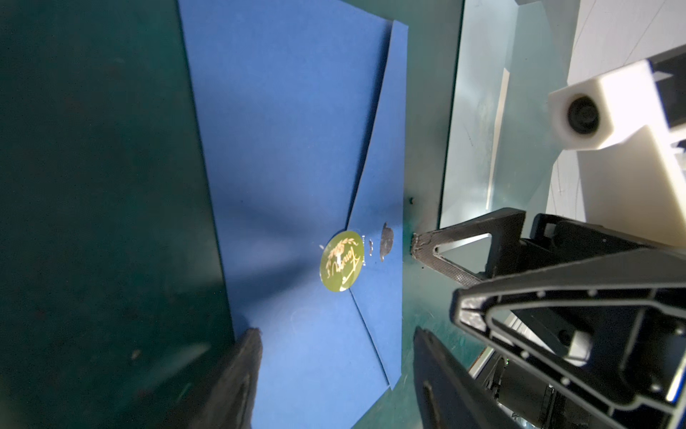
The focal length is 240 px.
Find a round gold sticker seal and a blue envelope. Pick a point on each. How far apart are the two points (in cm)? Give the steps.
Round gold sticker seal: pixel (344, 251), depth ≈ 12.5 cm
Blue envelope: pixel (298, 67), depth ≈ 9.4 cm
Offset in the image plane ≈ 7.5 cm
Depth offset = 12.5 - 9.4 = 3.1 cm
Distance = √(offset in the image plane² + depth offset²) = √(7.5² + 3.1²) = 8.1 cm
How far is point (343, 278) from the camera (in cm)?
12.7
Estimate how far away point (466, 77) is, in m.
0.187
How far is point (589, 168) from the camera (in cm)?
12.2
